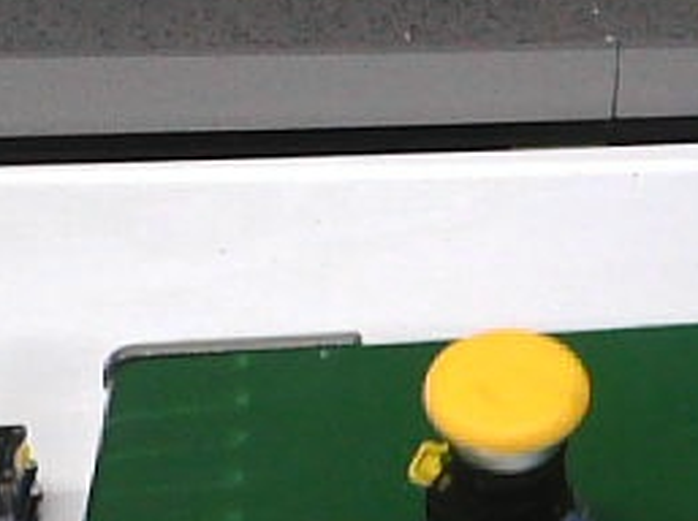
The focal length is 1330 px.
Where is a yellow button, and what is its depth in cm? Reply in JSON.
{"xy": [506, 394], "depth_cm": 30.5}
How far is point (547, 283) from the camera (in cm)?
53.5
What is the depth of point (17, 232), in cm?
55.5
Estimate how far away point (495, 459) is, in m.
0.306
